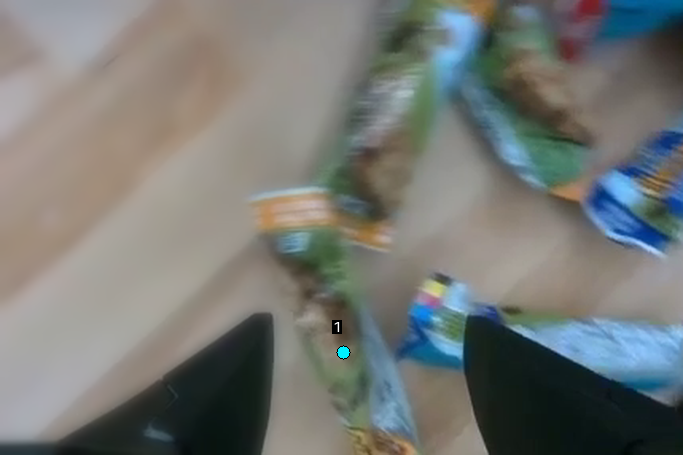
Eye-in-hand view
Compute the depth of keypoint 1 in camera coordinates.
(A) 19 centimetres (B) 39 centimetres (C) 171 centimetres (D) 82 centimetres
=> A
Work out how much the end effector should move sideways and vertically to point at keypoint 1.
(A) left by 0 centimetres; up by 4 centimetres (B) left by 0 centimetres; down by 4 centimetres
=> B
